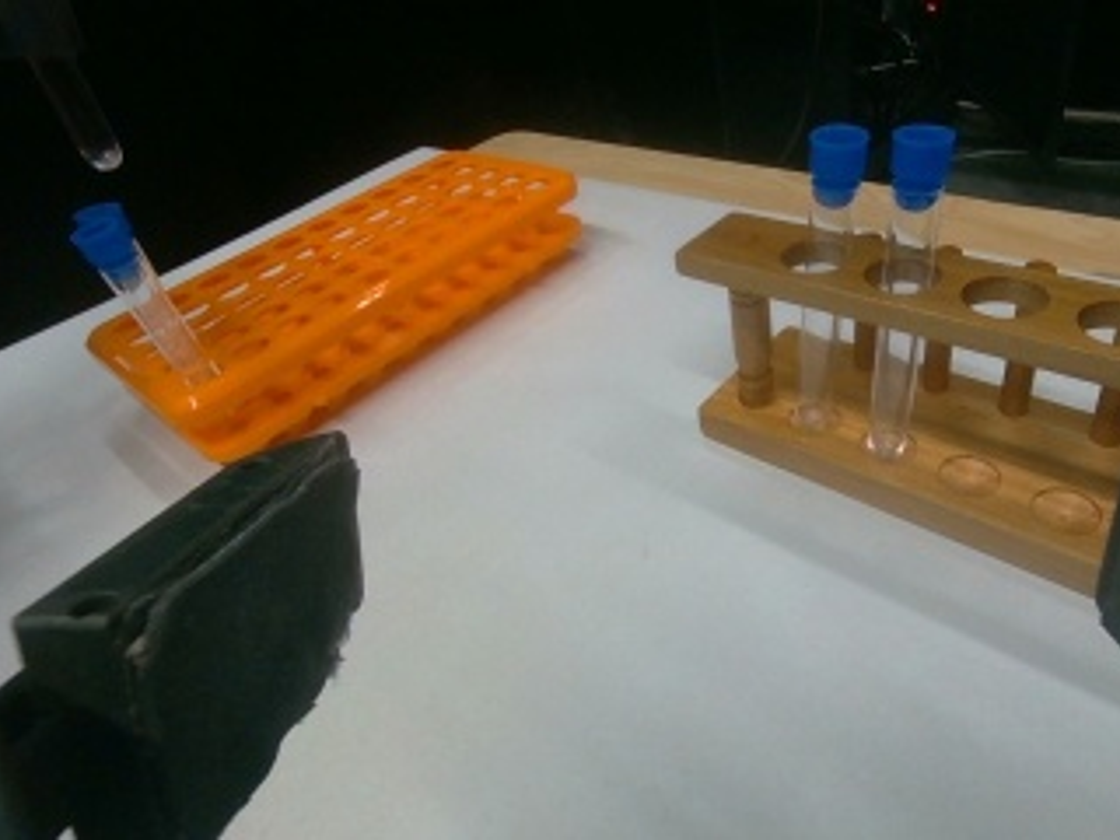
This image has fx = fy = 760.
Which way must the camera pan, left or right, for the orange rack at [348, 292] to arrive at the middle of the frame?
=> left
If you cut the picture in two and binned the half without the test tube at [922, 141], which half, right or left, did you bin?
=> left
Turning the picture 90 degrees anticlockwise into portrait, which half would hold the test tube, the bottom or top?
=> top
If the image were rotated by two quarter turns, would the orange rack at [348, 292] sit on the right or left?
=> right
